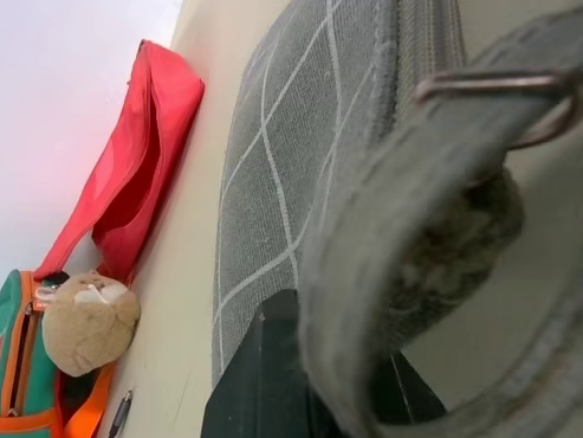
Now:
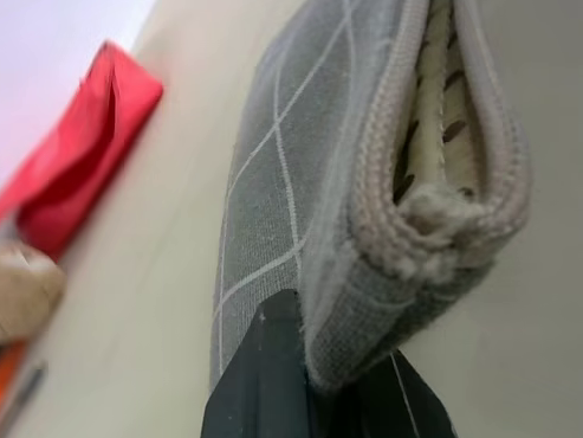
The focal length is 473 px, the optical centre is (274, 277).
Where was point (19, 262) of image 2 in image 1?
[93, 297]
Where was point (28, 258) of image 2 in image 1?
[102, 290]
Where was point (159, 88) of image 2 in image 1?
[199, 86]
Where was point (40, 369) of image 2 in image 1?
[131, 392]
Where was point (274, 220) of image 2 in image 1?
moved
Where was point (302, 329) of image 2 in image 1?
on the gripper
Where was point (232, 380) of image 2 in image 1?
on the gripper
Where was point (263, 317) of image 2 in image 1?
on the gripper
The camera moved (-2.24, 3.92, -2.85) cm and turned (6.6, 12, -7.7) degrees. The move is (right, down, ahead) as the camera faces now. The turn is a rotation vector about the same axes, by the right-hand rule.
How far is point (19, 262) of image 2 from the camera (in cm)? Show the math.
Match in image 1: (93, 297)
Lens distortion: small
Corrected for the turn = (93, 297) rotated by (-6.6, -12, 7.7) degrees = (-40, 323)
Parallax in y = 323 - 262 = 61 px
Pixels from centre = 323 - 277 = 46 px
Depth = (focal length × move down - pixels from centre × move ahead) / parallax = (473 × 3.92 - 46 × (-2.85)) / 61 = (1854.16 - (-131.1)) / 61 = 1985.26 / 61 = 32.5 cm
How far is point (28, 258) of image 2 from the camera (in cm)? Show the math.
Match in image 1: (102, 290)
Lens distortion: small
Corrected for the turn = (102, 290) rotated by (-6.6, -12, 7.7) degrees = (-27, 316)
Parallax in y = 316 - 258 = 58 px
Pixels from centre = 316 - 277 = 39 px
Depth = (focal length × move down - pixels from centre × move ahead) / parallax = (473 × 3.92 - 39 × (-2.85)) / 58 = (1854.16 - (-111.15)) / 58 = 1965.31 / 58 = 33.9 cm
